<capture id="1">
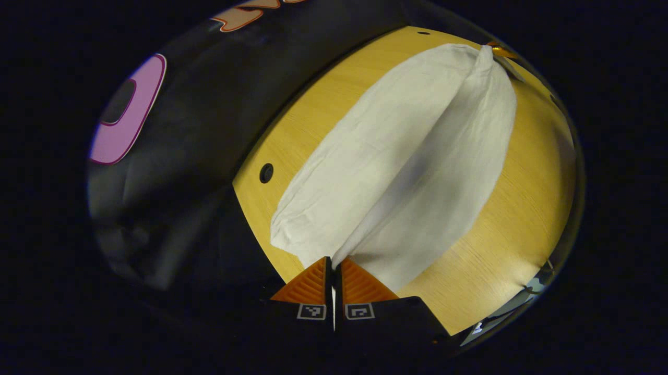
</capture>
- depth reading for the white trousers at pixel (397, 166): 7.1 inches
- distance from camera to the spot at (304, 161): 10.7 inches
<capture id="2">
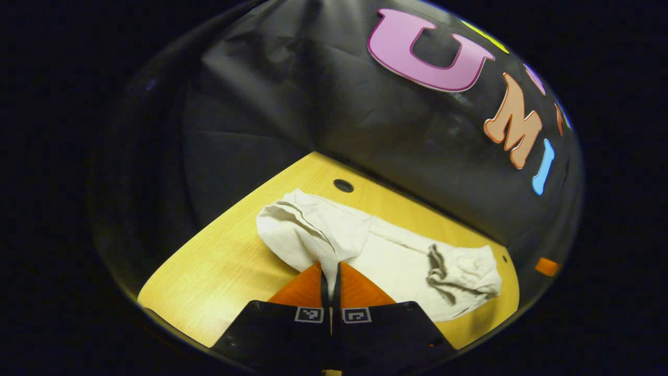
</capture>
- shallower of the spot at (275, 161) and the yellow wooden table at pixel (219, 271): The yellow wooden table at pixel (219, 271)
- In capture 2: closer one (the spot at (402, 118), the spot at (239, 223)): The spot at (239, 223)
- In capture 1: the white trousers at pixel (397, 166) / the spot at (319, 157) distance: 4.6 inches
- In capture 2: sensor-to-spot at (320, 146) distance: 17.6 inches
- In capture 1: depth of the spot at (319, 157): 9.7 inches
